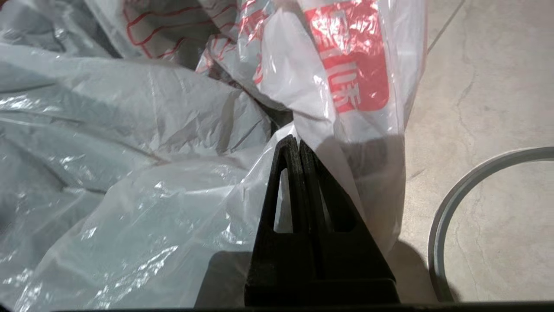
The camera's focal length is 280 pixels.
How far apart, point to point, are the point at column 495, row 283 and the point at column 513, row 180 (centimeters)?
~11.7 centimeters
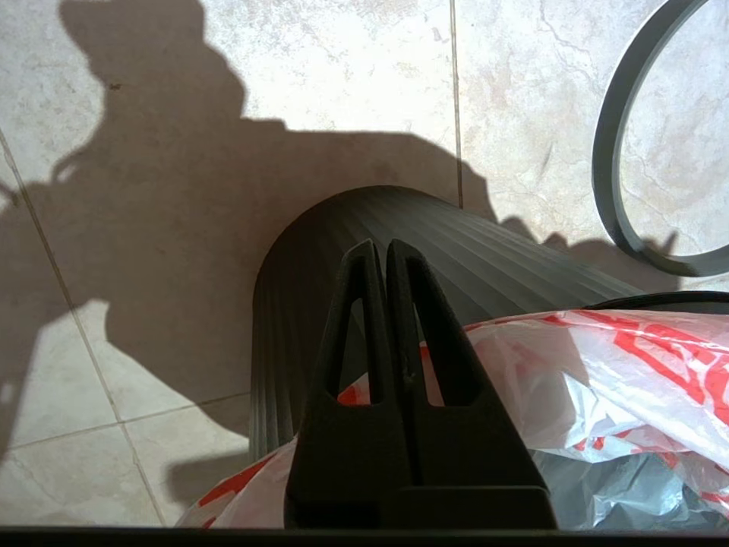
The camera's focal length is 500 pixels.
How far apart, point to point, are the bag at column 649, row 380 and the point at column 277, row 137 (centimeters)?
~28.1 centimeters
